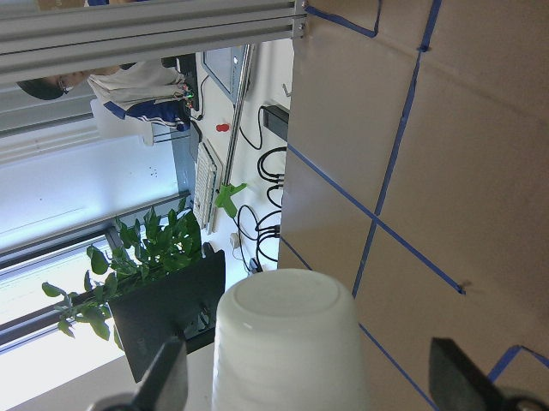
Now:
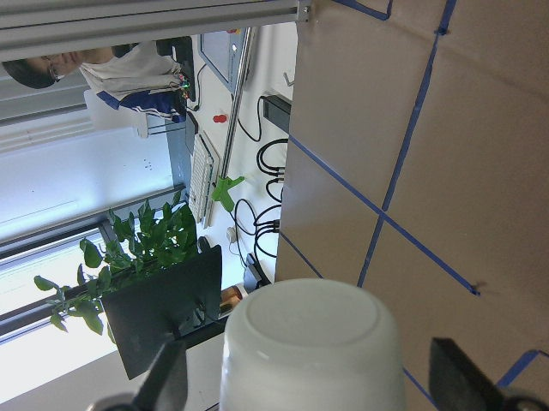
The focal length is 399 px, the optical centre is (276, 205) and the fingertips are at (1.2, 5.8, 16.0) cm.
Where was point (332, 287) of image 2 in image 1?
[306, 274]
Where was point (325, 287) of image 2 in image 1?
[300, 274]
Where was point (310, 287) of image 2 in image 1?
[289, 274]
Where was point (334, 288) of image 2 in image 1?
[307, 275]
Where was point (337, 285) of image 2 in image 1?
[310, 273]
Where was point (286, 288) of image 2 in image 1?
[269, 275]
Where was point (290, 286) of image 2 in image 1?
[272, 274]
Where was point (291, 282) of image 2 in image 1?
[273, 272]
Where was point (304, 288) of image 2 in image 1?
[284, 275]
